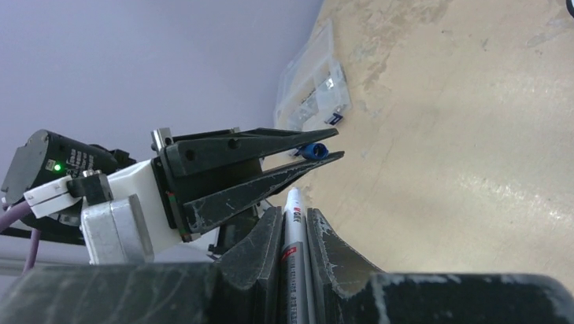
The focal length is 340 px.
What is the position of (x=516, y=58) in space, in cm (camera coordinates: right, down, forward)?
(26.7, -12.0, 38.0)

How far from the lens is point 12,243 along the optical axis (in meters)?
0.718

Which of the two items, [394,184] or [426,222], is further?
[394,184]

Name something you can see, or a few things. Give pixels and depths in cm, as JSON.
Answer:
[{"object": "white marker", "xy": [292, 243], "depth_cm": 11.7}]

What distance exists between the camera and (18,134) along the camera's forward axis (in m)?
0.691

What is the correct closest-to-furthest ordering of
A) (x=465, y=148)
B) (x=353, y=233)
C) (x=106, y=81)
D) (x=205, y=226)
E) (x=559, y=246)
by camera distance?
1. (x=205, y=226)
2. (x=559, y=246)
3. (x=465, y=148)
4. (x=353, y=233)
5. (x=106, y=81)

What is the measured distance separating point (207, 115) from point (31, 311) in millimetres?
834

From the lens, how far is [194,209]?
223 mm

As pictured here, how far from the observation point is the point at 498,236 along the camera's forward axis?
1.148ft

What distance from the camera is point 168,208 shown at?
0.234m

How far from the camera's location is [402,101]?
0.517 m

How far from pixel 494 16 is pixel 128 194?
46.4 centimetres

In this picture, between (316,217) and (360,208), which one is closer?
(316,217)

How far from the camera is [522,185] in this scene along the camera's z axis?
0.342 m

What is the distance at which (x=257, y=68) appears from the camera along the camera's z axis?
86.0cm

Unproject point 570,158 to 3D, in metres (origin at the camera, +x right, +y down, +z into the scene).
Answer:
(0.271, -0.003, 0.312)

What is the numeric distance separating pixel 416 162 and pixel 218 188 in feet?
1.033

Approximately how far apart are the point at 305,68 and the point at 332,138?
8.60 inches
